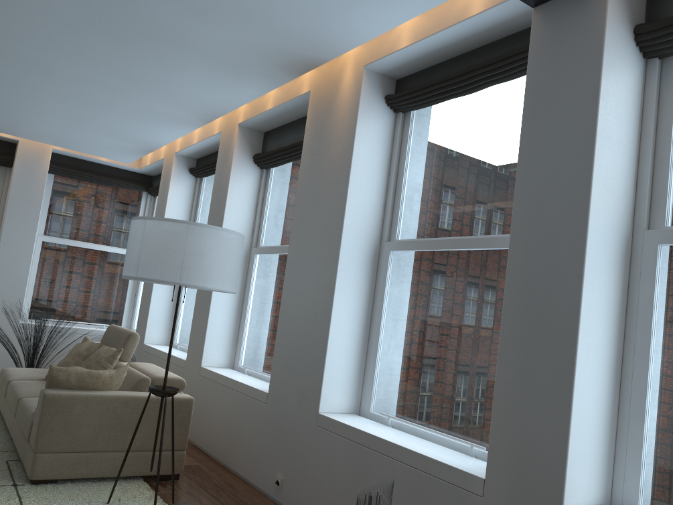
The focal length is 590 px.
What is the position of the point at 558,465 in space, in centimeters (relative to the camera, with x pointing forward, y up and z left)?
(235, -85, -88)

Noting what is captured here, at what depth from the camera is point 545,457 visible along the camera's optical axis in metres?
2.41

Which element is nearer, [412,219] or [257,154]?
[412,219]

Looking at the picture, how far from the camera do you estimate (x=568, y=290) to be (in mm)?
2450

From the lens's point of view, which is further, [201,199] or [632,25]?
[201,199]

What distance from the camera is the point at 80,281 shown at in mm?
8381

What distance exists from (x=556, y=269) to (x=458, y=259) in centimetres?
98

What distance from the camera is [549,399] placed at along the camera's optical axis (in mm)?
2436

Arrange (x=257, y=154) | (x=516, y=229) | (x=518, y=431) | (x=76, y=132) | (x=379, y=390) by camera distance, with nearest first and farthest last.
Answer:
(x=518, y=431) → (x=516, y=229) → (x=379, y=390) → (x=257, y=154) → (x=76, y=132)

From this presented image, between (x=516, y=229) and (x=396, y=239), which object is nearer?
(x=516, y=229)

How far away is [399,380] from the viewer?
3.71 metres

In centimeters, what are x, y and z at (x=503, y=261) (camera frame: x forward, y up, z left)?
(319, -5, -90)

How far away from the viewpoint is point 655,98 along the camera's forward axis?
2632 millimetres

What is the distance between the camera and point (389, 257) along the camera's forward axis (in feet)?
13.1

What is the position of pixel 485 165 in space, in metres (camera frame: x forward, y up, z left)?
(3.46, 0.51, -0.87)

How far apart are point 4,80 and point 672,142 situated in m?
5.35

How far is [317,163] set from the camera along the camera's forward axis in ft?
14.2

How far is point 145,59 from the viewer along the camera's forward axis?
4.43 meters

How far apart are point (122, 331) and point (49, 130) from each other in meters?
3.12

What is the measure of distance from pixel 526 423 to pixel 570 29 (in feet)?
5.74

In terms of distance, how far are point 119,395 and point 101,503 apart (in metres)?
0.72

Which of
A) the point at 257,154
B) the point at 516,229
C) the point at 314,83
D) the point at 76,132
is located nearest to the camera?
the point at 516,229

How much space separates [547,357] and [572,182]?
75cm
